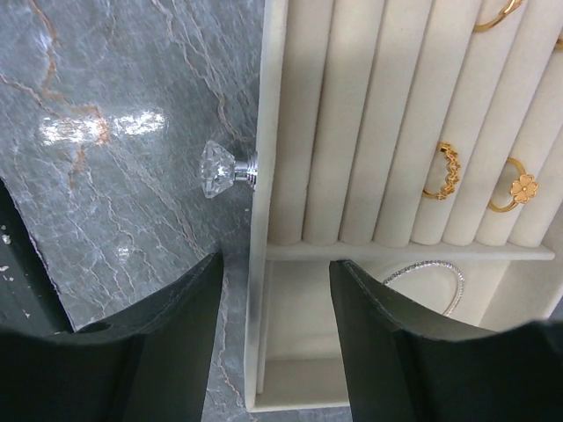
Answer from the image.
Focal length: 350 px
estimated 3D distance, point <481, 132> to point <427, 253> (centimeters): 5.1
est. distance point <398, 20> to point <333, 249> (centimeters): 8.0
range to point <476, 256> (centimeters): 14.3
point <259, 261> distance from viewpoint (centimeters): 12.1
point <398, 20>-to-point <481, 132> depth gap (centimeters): 2.2
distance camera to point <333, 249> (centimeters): 13.5
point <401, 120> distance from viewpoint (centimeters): 11.6
